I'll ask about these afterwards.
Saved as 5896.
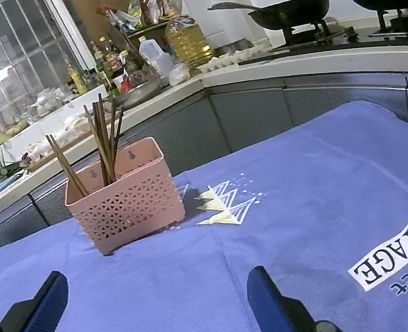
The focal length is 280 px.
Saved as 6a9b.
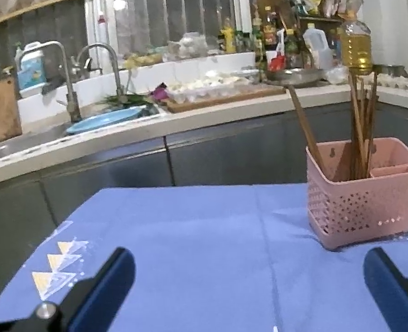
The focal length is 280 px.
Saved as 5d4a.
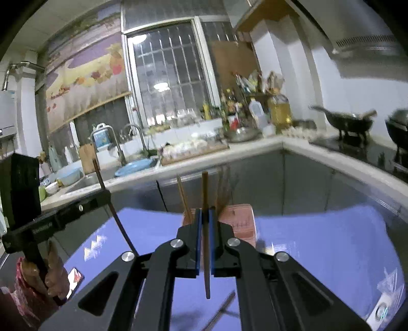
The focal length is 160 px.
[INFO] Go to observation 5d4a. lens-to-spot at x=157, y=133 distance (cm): 120.8
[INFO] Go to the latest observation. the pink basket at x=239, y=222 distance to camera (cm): 36.7
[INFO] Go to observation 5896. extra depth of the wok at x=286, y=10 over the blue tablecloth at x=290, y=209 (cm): 39.8
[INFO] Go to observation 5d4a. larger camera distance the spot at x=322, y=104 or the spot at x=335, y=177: spot at x=322, y=104
